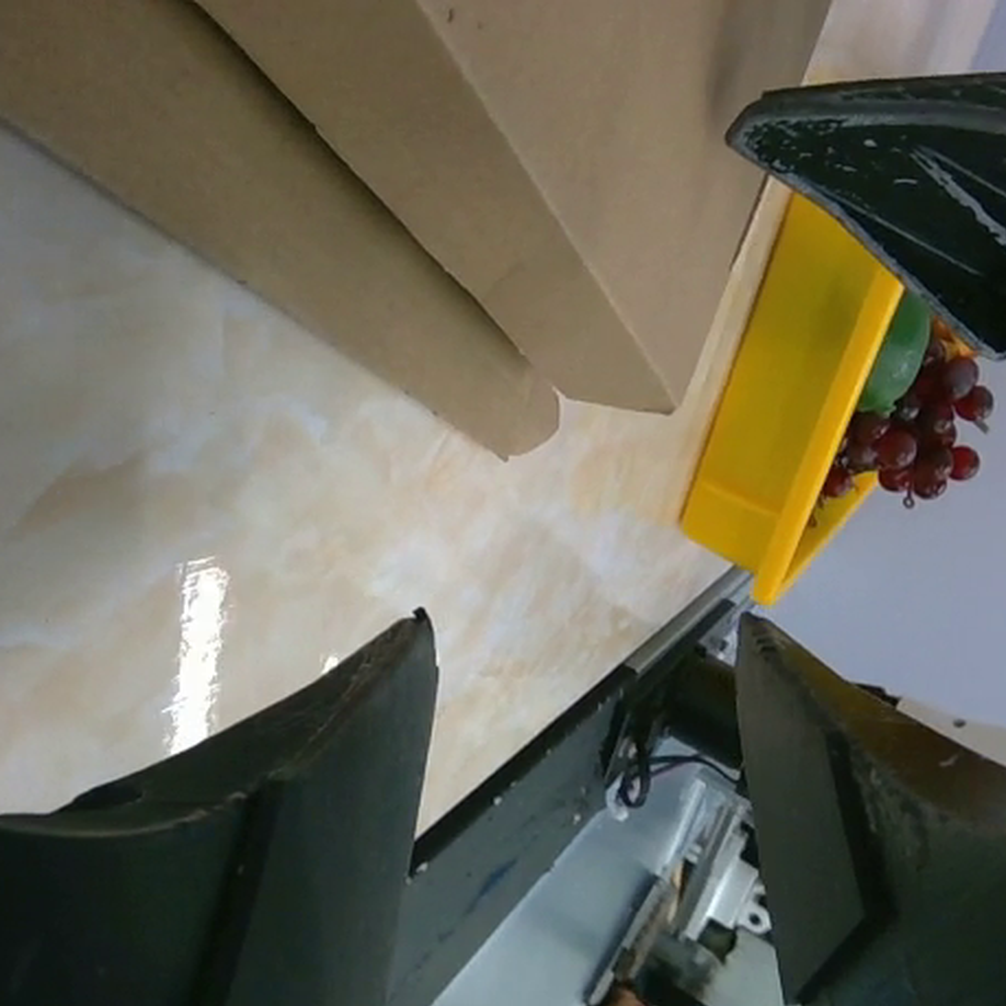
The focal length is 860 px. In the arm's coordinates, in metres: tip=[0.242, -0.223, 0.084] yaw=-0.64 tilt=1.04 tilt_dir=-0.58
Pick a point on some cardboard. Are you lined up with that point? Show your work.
Cardboard: at (134, 88)
Where the gripper would land if it went straight down: (278, 492)
Error right in the image: about -0.001 m
Error up in the image: about 0.080 m
Image right, in the arm's axes = (cos(yaw), sin(yaw)) = (cos(-0.64), sin(-0.64)) = (0.802, -0.597)
Image up, in the arm's axes = (-sin(yaw), cos(yaw)) = (0.597, 0.802)
Move = error right * image right + error up * image up = -0.001 * (0.802, -0.597) + 0.080 * (0.597, 0.802) = (0.047, 0.065) m
Goal = tip + move = (0.242, -0.223) + (0.047, 0.065) = (0.289, -0.158) m
Distance to move = sqrt(0.047^2 + 0.065^2) = 0.080 m
Lined up (within 0.02 m)? 0.080 >= 0.02, so no
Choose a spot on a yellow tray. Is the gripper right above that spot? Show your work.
Yellow tray: at (825, 301)
Where the gripper would land if it went straight down: (278, 492)
Error right in the image: about 0.267 m
Error up in the image: about -0.091 m (measured in the arm's xy plane; from this camera angle, the point appears above the landing spot)
Image right, in the arm's axes = (cos(yaw), sin(yaw)) = (cos(-0.64), sin(-0.64)) = (0.802, -0.597)
Image up, in the arm's axes = (-sin(yaw), cos(yaw)) = (0.597, 0.802)
Move = error right * image right + error up * image up = 0.267 * (0.802, -0.597) + (-0.091) * (0.597, 0.802) = (0.160, -0.232) m
Goal = tip + move = (0.242, -0.223) + (0.160, -0.232) = (0.402, -0.455) m
Distance to move = sqrt(0.160^2 + (-0.232)^2) = 0.282 m
Lined up (within 0.02 m)? 0.282 >= 0.02, so no
